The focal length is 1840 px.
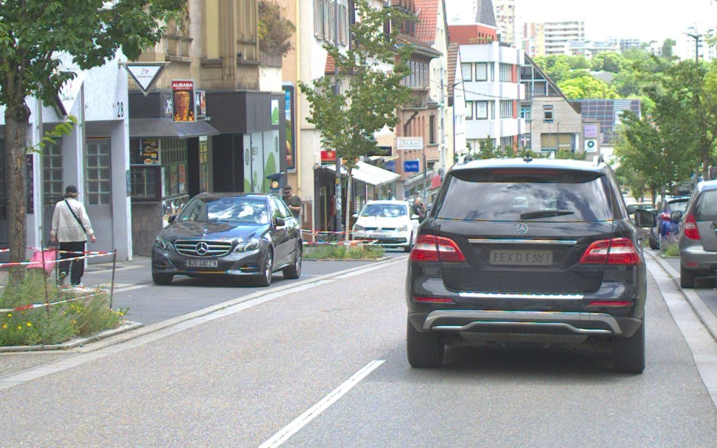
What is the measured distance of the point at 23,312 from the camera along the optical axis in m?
17.4

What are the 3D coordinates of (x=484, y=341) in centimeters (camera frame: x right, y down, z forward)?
(97, 90, 1417)

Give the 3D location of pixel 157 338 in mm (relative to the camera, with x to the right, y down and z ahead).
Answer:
(-2134, 1206, 19475)

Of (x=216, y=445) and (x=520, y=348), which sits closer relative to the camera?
(x=216, y=445)

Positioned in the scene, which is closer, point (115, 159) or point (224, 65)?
point (115, 159)

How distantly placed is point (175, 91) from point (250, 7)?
16.8 ft

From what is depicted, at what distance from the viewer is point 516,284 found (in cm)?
1390

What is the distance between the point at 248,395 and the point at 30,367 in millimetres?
3278

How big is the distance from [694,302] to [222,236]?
7.31 metres

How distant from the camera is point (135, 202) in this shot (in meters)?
36.8

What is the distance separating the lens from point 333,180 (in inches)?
2434

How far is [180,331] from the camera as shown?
20.2 m

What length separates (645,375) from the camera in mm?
14381

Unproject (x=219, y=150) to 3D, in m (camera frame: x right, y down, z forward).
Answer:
(-3.27, -1.72, 43.46)

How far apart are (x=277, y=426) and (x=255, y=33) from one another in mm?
33532

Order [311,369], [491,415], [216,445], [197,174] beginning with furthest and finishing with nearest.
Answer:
[197,174], [311,369], [491,415], [216,445]

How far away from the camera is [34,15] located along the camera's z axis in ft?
63.5

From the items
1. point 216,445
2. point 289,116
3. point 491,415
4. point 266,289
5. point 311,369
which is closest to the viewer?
point 216,445

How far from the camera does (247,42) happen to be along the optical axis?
43993mm

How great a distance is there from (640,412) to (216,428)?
3.05m

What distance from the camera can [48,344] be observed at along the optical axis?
17.5m

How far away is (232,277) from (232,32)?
16.8m

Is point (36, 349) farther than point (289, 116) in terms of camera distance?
No
